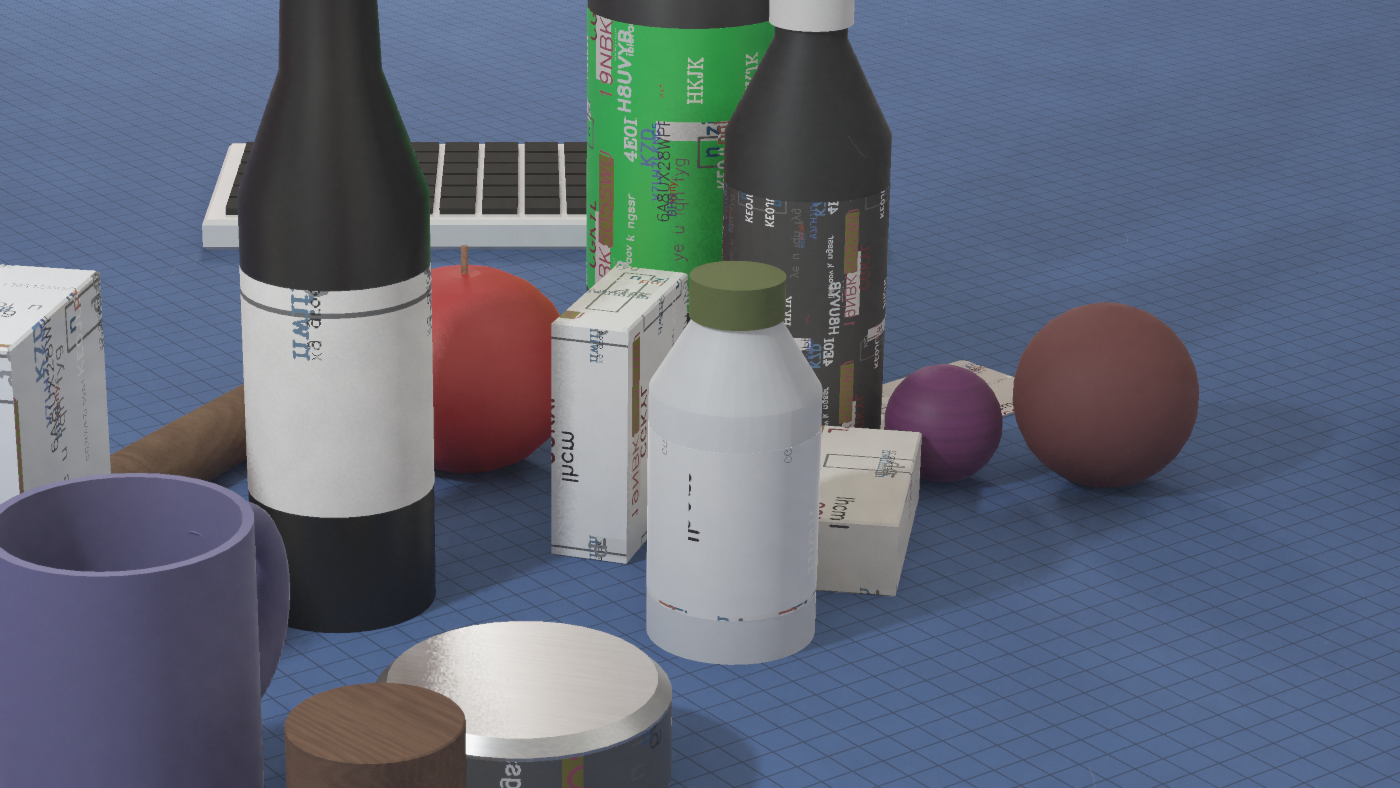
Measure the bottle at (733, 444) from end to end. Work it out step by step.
Actual size ≈ 12.6 cm
Endpoints: (729, 664), (738, 261)
Size in the image = sqrt((738 - 729)^2 + (664 - 261)^2) = 403 px
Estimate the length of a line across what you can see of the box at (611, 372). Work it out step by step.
Actual size ≈ 10.3 cm
Endpoints: (586, 558), (626, 267)
Size in the image = sqrt((626 - 586)^2 + (558 - 267)^2) = 294 px
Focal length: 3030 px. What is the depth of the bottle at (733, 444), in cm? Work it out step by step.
Depth = focal length * actual size / size in the image = 3030 * 12.6 / 403 = 94.7 cm
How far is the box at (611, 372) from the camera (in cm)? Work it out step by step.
Depth = focal length * actual size / size in the image = 3030 * 10.3 / 294 = 106.2 cm
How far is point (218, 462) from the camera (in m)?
1.08
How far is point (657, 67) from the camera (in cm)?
111.9
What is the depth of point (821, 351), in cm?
108.4
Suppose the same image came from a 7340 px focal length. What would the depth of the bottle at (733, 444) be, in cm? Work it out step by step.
Depth = focal length * actual size / size in the image = 7340 * 12.6 / 403 = 229.5 cm
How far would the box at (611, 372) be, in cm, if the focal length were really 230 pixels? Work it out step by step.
Depth = focal length * actual size / size in the image = 230 * 10.3 / 294 = 8.1 cm
